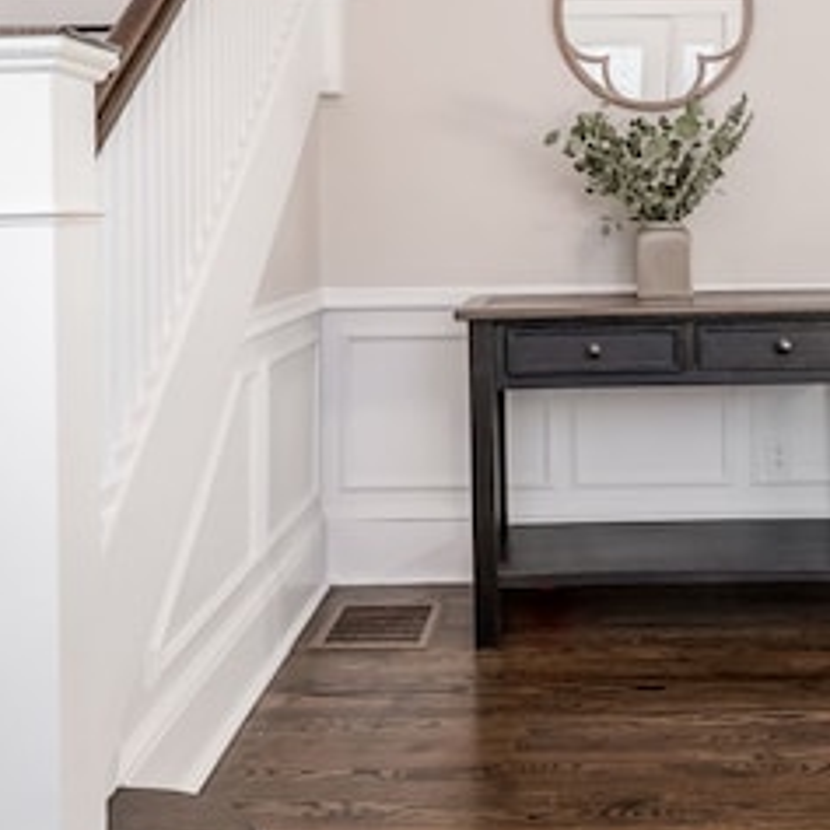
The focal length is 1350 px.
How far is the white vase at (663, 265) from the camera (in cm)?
353.1
